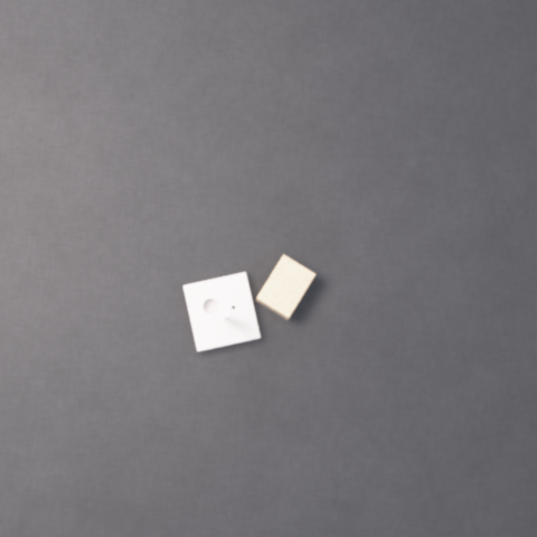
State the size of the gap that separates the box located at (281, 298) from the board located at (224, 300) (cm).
0.4 cm
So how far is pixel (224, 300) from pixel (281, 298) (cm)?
6.1 cm
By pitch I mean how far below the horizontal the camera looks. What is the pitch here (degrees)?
81 degrees
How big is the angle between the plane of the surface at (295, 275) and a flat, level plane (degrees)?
0 degrees
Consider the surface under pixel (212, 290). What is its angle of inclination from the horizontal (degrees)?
0 degrees
